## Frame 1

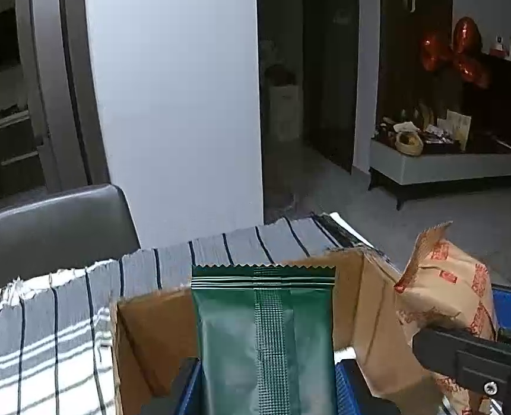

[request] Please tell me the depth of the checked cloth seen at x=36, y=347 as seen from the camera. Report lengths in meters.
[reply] Approx. 0.418 metres
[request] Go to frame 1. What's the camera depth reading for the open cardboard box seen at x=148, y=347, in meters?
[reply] Approx. 0.294 metres
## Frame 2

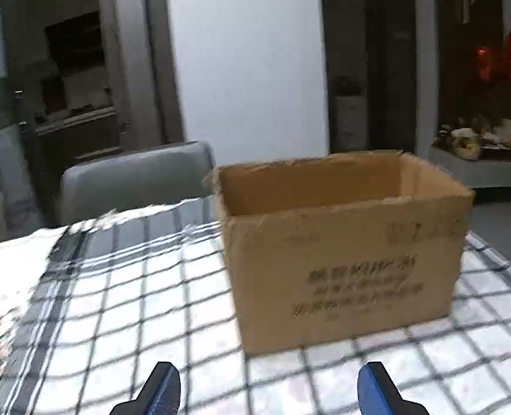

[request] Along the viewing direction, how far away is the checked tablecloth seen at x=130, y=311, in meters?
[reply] Approx. 0.427 metres
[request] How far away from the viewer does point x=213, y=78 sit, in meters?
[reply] Approx. 1.387 metres
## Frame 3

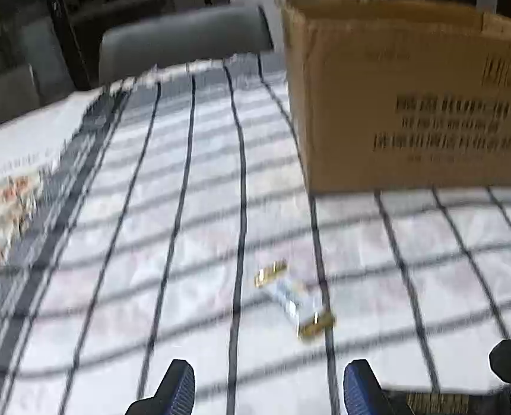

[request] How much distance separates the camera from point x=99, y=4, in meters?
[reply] Approx. 2.964 metres
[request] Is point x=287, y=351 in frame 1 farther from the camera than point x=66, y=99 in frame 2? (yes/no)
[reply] No
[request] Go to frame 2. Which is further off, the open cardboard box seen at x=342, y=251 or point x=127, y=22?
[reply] Point x=127, y=22
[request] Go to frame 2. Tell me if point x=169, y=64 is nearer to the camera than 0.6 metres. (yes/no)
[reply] No
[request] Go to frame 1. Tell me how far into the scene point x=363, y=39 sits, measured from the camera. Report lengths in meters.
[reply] Approx. 2.379 metres
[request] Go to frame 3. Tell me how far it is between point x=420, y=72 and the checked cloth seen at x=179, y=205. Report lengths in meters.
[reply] Approx. 0.231 metres
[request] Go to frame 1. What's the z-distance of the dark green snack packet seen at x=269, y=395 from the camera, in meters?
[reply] Approx. 0.101 metres
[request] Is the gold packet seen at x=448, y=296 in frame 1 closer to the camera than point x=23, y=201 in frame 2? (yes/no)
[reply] Yes
